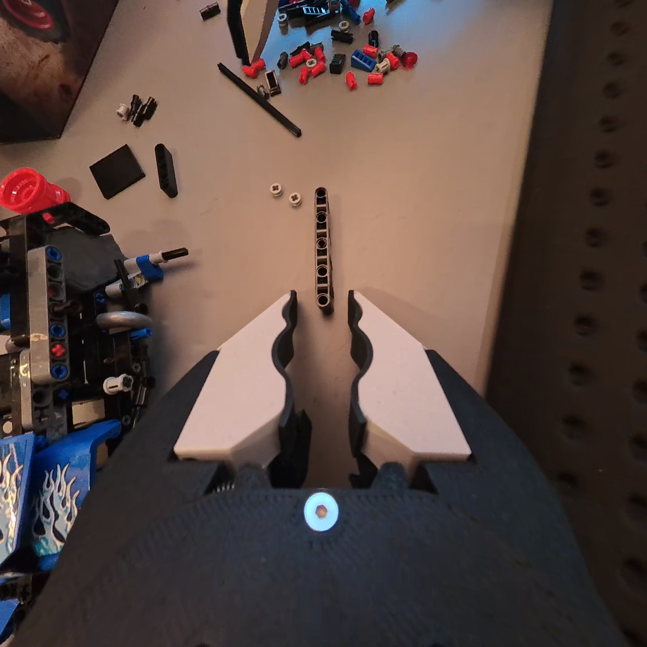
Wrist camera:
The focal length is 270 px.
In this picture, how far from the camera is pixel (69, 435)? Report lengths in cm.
Pixel (69, 435) sits about 10.9 centimetres away.
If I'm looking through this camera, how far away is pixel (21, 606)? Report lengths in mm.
The depth is 131 millimetres.
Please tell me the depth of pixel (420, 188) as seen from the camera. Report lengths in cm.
16.5 centimetres or so.
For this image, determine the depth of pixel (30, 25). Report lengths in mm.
Looks like 186 millimetres.
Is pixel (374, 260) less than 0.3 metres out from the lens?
Yep
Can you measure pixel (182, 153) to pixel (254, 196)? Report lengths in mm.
roughly 69 millimetres
